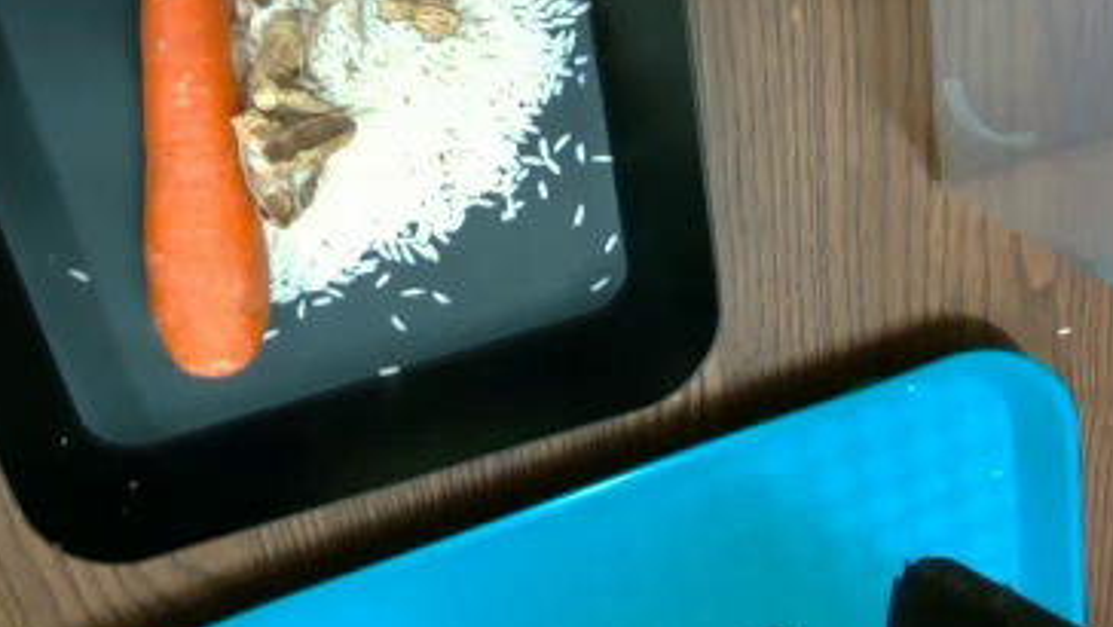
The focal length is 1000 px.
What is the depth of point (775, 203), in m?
0.306
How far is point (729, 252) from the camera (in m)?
0.308
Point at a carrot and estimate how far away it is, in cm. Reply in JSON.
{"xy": [203, 221], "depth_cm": 24.3}
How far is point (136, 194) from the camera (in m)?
0.264
